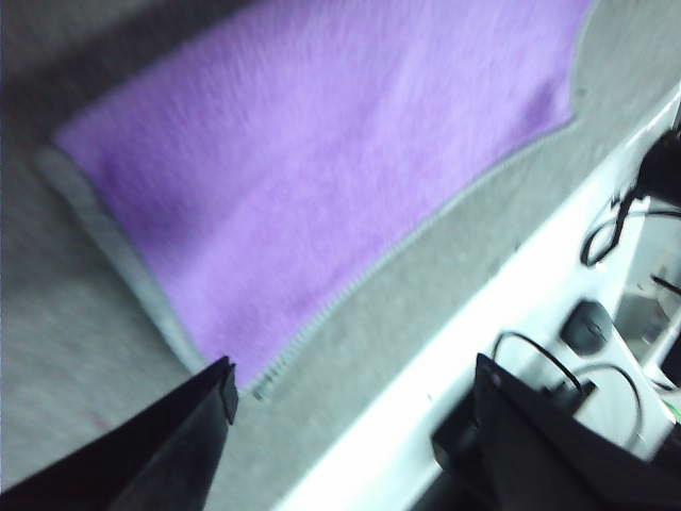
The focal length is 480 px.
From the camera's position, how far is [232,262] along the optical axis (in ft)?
0.488

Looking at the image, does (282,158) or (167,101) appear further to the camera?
(282,158)

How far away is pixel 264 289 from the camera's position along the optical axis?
166mm

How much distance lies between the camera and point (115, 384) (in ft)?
0.511

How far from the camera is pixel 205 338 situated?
0.155 metres

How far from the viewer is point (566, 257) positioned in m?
0.426

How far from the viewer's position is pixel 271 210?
0.151 metres

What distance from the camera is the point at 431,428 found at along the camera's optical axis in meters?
0.395

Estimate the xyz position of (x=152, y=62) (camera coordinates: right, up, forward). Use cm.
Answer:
(-4.8, 4.6, 11.7)

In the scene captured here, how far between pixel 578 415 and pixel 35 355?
0.449 m

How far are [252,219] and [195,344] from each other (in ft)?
0.145

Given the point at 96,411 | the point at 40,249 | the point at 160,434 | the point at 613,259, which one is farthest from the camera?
the point at 613,259

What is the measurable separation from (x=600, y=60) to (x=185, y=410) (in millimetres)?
304

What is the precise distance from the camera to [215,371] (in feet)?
0.369

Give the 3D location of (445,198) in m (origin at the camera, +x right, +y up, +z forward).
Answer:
(0.043, 0.026, 0.226)

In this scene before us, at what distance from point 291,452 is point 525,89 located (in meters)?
0.216

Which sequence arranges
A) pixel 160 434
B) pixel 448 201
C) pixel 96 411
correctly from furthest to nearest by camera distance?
1. pixel 448 201
2. pixel 96 411
3. pixel 160 434

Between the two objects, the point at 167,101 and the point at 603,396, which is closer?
the point at 167,101

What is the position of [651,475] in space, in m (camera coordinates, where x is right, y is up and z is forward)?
(0.046, -0.034, 0.075)

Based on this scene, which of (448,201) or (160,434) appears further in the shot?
(448,201)

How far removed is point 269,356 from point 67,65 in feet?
0.373

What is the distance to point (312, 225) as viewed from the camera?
170 millimetres

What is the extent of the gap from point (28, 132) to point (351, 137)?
0.291ft
